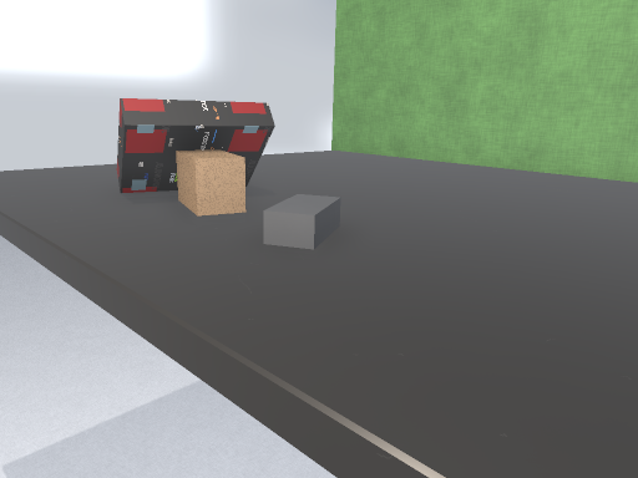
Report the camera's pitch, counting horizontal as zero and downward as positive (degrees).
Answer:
15°
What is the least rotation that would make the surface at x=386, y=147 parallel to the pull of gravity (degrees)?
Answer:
0°
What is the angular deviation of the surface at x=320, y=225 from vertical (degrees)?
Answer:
0°
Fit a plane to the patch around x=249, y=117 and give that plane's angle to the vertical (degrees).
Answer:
40°
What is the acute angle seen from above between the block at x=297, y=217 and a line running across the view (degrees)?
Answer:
74°
